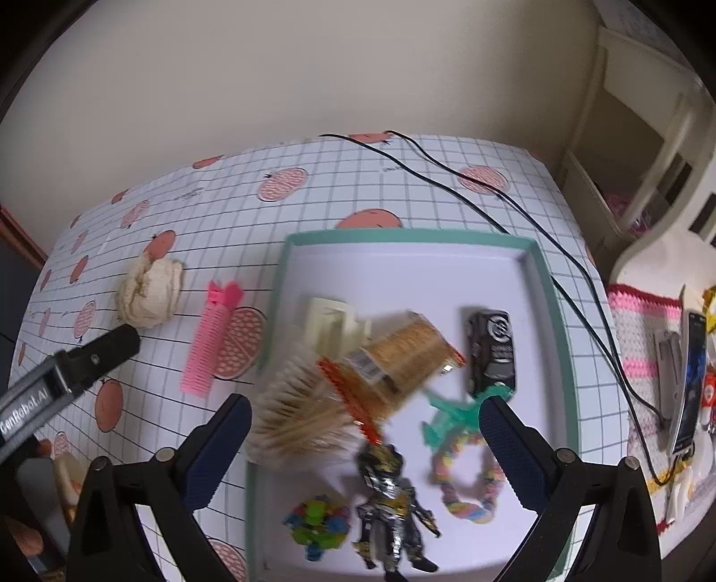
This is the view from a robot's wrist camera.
Question: The surface at (497, 415) — depth in m? Return JSON.
Answer: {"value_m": 0.087}

Question: Please report the distance between the lens and the surface at (366, 471). Measure in m. Return JSON.
Answer: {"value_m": 0.145}

Question: Depth reading at the surface at (358, 274) in m? Return JSON.
Answer: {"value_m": 0.241}

Question: Looking at this photo, is the surface at (460, 487) or the surface at (310, 186) farther from where the picture was taken? Return JSON.
Answer: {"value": "surface at (310, 186)"}

Question: Depth of the surface at (302, 166) from the viewer in m? Return JSON.
Answer: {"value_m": 0.330}

Question: Please report the distance between the lens and the surface at (308, 198). Measure in m. Return JSON.
Answer: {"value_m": 0.297}

Question: how far away is the surface at (366, 471) from the surface at (460, 487)
Measure in m. Return JSON.
Answer: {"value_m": 0.075}

Question: Between the surface at (358, 274) and the surface at (302, 166), what's the distance in m? Return JSON.
Answer: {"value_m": 0.205}

